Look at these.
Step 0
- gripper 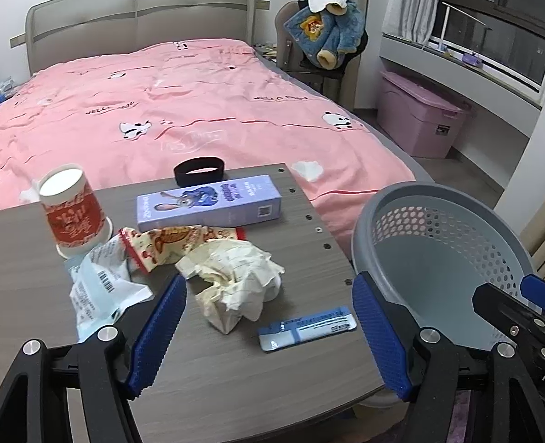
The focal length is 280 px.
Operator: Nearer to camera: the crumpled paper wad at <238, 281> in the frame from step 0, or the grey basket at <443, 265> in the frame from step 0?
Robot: crumpled paper wad
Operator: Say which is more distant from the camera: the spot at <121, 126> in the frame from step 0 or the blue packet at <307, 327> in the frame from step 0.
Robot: spot at <121, 126> in the frame from step 0
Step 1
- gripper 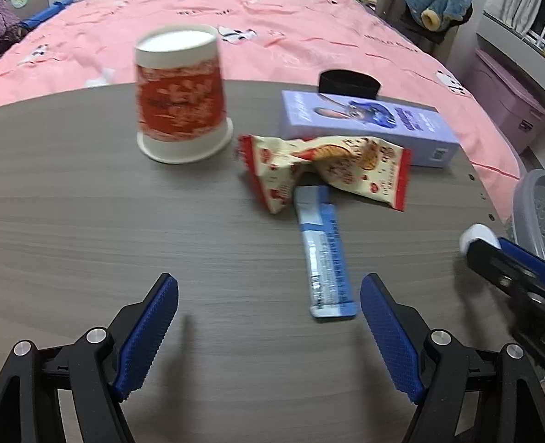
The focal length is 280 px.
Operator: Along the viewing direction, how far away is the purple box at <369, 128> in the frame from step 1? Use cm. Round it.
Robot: 18
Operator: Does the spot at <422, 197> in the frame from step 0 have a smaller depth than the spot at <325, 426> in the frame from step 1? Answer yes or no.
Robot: No
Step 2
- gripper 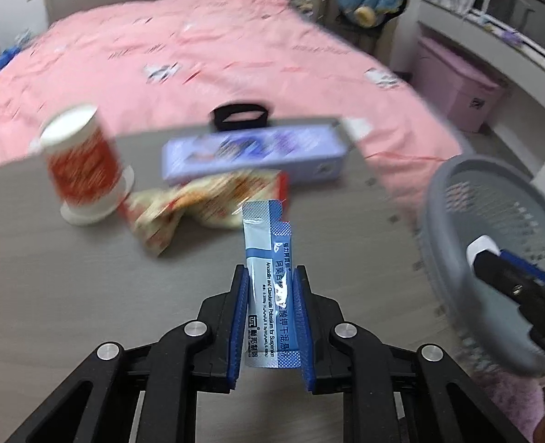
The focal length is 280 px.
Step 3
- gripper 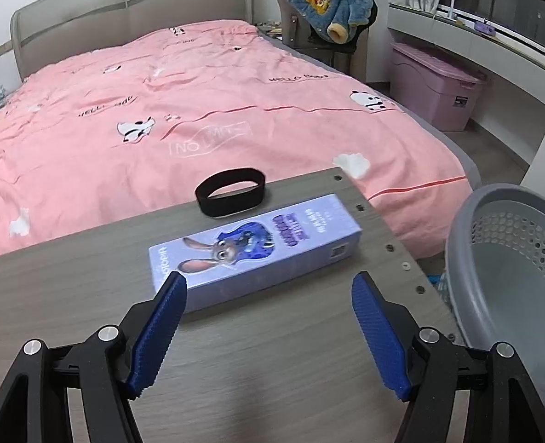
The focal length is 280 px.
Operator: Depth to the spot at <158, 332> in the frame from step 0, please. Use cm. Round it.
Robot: 8
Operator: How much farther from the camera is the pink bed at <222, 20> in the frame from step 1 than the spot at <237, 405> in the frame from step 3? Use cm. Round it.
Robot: 40
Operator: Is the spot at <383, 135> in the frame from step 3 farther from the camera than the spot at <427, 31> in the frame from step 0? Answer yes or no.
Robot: No
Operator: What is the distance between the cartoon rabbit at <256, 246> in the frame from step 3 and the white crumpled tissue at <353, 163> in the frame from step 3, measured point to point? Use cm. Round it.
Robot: 31
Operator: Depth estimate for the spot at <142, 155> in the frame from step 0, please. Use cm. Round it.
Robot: 52
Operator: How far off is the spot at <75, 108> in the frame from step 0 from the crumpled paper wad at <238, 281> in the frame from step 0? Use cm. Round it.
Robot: 93
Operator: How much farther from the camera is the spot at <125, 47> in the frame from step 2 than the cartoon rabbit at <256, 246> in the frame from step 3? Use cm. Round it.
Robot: 47
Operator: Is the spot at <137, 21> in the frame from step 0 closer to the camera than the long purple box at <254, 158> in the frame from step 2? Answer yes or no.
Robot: No
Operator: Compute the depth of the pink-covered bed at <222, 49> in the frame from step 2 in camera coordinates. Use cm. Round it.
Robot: 55
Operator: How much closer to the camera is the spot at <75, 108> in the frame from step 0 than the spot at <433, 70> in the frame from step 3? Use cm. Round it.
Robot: 63
